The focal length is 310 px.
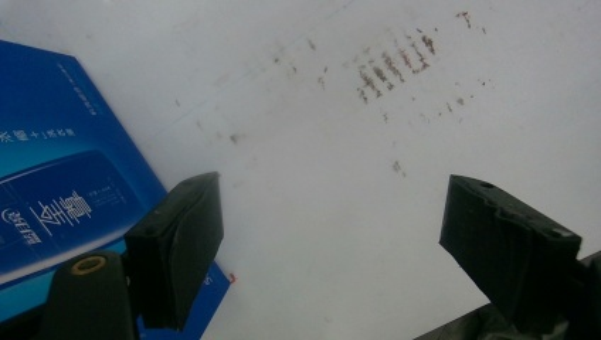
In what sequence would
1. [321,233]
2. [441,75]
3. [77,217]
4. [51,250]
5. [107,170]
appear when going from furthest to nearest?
[321,233]
[441,75]
[107,170]
[77,217]
[51,250]

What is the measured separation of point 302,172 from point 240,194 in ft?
0.199

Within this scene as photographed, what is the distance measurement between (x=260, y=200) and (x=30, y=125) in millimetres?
168

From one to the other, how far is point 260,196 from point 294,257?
6.7 centimetres

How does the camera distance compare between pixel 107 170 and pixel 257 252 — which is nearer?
pixel 107 170

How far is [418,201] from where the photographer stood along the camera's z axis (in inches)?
10.83

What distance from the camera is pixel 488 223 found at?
79 mm

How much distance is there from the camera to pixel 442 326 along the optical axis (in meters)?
0.299

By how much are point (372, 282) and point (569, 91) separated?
0.234 m

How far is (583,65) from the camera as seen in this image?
247mm

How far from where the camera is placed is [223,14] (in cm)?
25.2

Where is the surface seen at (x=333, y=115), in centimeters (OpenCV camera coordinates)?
(2.8, -4.7, 26.4)

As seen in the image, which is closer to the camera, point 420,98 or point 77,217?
point 77,217

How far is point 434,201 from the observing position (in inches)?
10.81

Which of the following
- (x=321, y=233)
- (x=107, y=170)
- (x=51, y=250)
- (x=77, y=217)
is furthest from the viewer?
(x=321, y=233)

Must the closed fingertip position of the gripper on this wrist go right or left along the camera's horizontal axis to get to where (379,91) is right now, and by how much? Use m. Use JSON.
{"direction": "right", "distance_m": 0.056}

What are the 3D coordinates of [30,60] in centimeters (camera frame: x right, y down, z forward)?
(-19.1, -7.8, 21.5)

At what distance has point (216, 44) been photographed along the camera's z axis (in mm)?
257

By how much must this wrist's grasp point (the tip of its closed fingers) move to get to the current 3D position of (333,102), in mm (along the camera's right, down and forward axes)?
(18, -65, 148)

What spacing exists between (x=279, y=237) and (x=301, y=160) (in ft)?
0.246

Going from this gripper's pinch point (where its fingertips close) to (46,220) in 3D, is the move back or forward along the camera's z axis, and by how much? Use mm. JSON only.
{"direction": "forward", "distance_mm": 51}

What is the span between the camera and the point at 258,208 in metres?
0.283

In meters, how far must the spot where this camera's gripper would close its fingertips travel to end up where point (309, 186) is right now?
0.163

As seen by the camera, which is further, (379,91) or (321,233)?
(321,233)

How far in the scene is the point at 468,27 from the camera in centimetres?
24.5

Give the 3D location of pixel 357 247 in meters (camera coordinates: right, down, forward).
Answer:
(0.053, 0.071, 0.286)

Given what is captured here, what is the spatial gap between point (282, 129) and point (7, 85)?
18.3 cm
